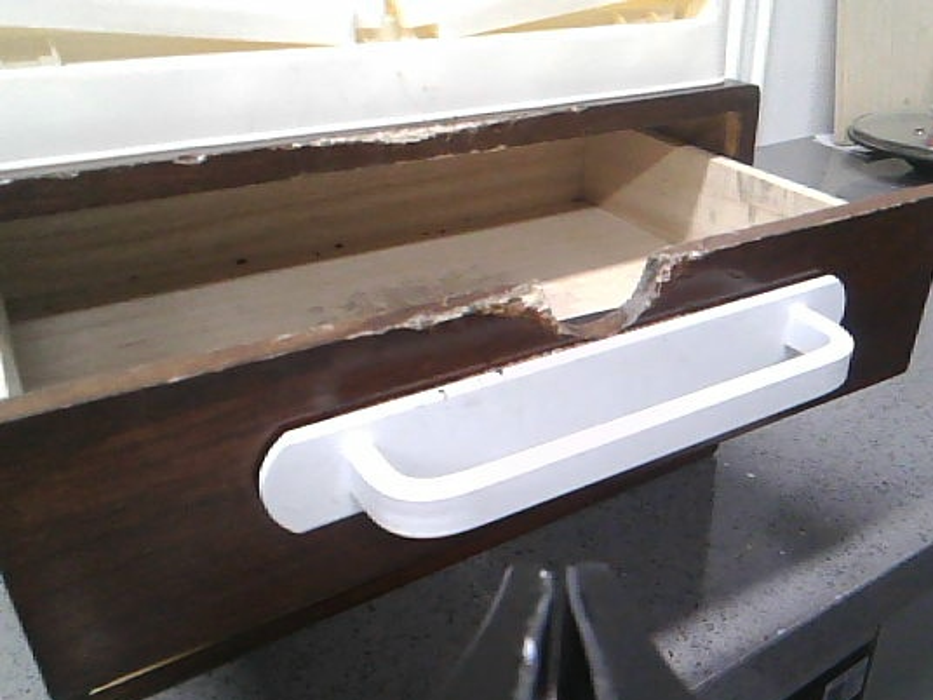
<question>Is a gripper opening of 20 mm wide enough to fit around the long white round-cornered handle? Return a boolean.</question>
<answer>false</answer>
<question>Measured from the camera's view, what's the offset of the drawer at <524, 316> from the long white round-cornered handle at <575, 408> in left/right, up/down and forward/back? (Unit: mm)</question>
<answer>left by 14 mm, up by 26 mm, back by 16 mm</answer>
